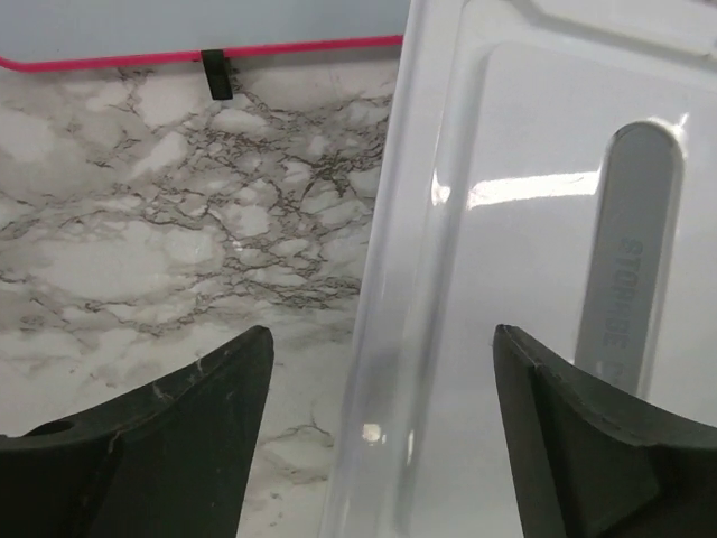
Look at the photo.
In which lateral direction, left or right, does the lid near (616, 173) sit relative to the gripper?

right

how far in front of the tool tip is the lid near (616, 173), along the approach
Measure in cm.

8.0

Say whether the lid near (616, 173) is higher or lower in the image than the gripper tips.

higher

